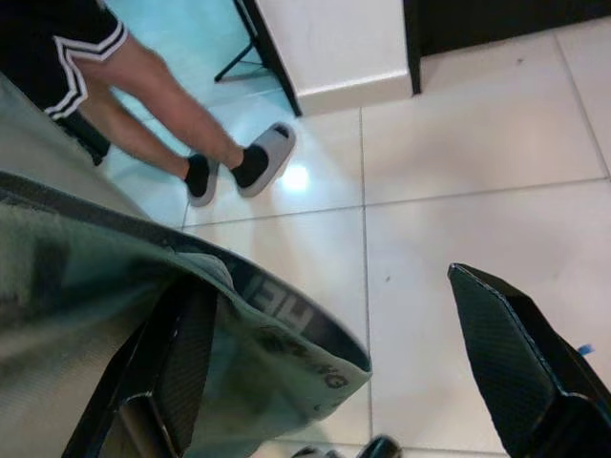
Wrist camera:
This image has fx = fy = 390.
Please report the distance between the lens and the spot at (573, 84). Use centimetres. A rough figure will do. 96 cm
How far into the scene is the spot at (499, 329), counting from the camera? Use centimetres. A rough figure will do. 8 cm
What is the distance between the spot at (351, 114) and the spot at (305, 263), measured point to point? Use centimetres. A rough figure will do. 48 cm
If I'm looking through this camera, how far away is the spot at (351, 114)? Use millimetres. 1139 mm
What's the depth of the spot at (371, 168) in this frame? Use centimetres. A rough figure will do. 104 cm
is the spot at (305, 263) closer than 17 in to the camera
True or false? False
